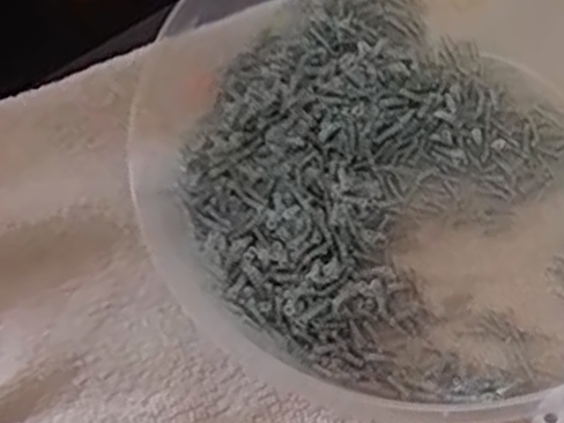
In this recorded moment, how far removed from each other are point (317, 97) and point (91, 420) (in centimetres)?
15.0

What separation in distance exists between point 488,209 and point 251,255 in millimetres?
94

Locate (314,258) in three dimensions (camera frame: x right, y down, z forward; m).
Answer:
(0.014, 0.018, 0.325)

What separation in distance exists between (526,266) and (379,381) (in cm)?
7.5

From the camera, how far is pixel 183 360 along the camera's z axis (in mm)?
330

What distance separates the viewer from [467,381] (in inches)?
11.56

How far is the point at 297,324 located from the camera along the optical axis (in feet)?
1.03

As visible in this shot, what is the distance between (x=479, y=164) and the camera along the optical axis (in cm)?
33.6

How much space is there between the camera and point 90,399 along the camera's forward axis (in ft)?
1.09

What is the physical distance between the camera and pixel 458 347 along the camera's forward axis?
0.31 metres

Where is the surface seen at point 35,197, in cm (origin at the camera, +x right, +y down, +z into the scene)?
(-9.1, -0.4, 36.7)

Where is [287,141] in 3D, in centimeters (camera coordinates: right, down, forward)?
(0.4, -2.7, 34.6)

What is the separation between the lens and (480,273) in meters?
0.32

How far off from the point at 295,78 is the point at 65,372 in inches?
5.67

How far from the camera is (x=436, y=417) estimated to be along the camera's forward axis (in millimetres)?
264
